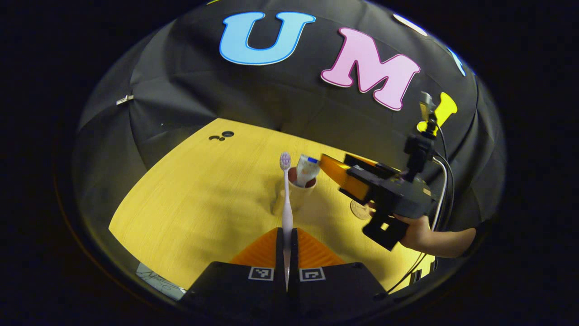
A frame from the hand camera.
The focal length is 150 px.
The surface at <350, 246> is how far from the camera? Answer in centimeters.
30.0 centimeters
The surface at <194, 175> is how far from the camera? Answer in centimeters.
35.2 centimeters
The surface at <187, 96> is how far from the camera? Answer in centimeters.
46.7 centimeters
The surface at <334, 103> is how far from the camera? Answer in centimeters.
47.1 centimeters
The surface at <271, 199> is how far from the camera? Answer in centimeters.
36.6 centimeters
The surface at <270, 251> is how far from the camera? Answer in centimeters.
9.0 centimeters
